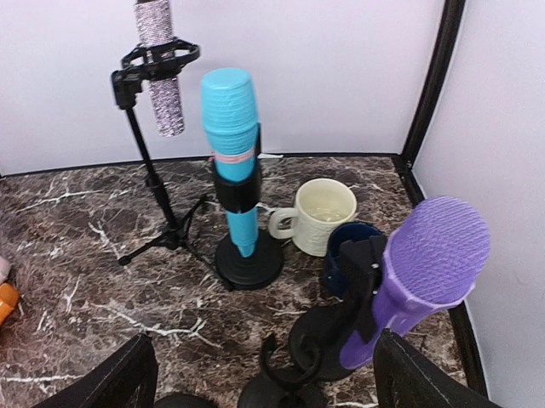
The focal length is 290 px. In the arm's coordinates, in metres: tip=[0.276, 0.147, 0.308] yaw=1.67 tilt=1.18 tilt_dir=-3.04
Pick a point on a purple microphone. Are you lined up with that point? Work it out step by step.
Purple microphone: at (436, 255)
Going straight down, the gripper lands at: (268, 400)
Gap right in the picture ≈ 0.069 m
Gap up in the picture ≈ 0.029 m
Picture right, in the arm's axes = (cos(yaw), sin(yaw)) = (cos(1.67), sin(1.67)) = (-0.099, 0.995)
Picture up, in the arm's axes = (-sin(yaw), cos(yaw)) = (-0.995, -0.099)
Move = gap right * picture right + gap up * picture up = 0.069 * (-0.099, 0.995) + 0.029 * (-0.995, -0.099) = (-0.036, 0.066) m
New position = tip + move = (0.276, 0.147) + (-0.036, 0.066) = (0.240, 0.213) m
Length of the move = sqrt((-0.036)^2 + 0.066^2) = 0.075 m
Lined up (within 0.02 m)? 0.075 >= 0.02, so no
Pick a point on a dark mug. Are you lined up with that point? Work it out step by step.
Dark mug: at (354, 231)
Going straight down, the gripper lands at: (268, 400)
Gap right in the picture ≈ 0.124 m
Gap up in the picture ≈ 0.216 m
Picture right, in the arm's axes = (cos(yaw), sin(yaw)) = (cos(1.67), sin(1.67)) = (-0.099, 0.995)
Picture up, in the arm's axes = (-sin(yaw), cos(yaw)) = (-0.995, -0.099)
Move = gap right * picture right + gap up * picture up = 0.124 * (-0.099, 0.995) + 0.216 * (-0.995, -0.099) = (-0.227, 0.102) m
New position = tip + move = (0.276, 0.147) + (-0.227, 0.102) = (0.049, 0.249) m
Length of the move = sqrt((-0.227)^2 + 0.102^2) = 0.249 m
Lined up (within 0.02 m)? 0.249 >= 0.02, so no
